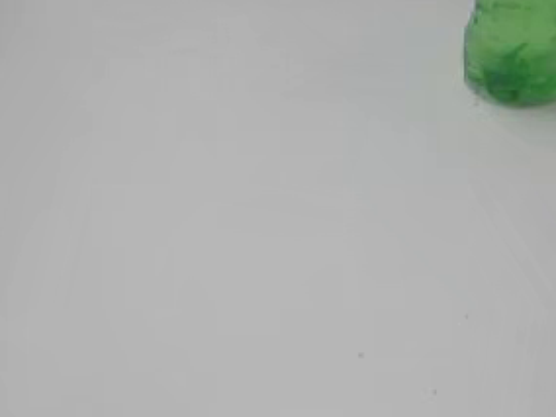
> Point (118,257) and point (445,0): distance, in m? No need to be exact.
about 0.27 metres
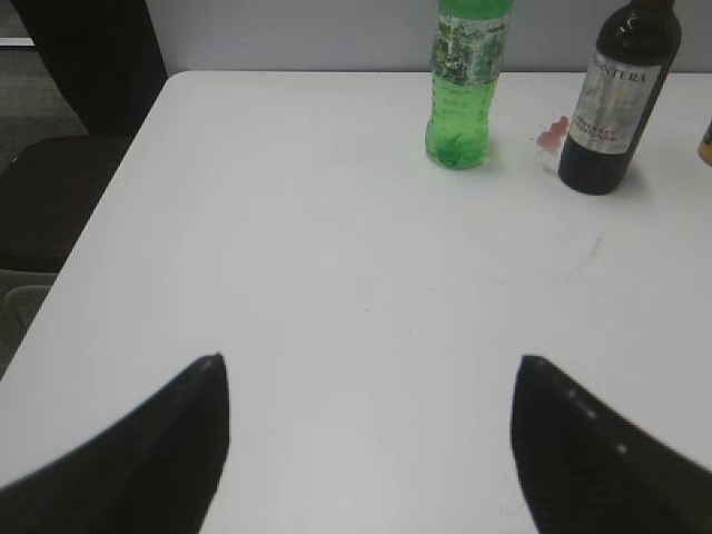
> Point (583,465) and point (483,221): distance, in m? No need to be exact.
about 0.40 metres
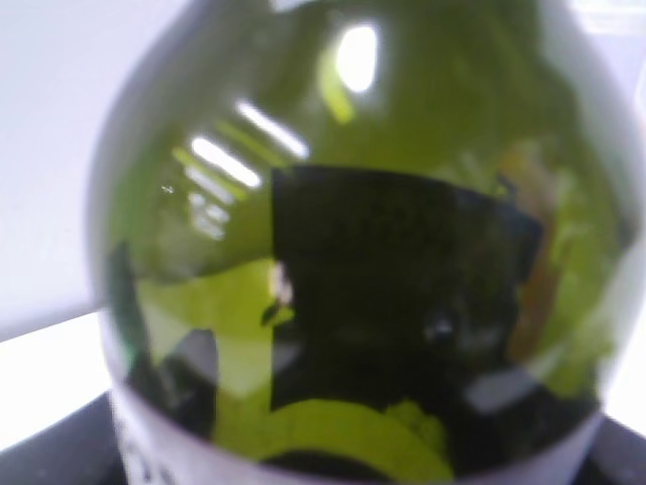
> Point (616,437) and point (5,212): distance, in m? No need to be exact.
about 0.29 metres
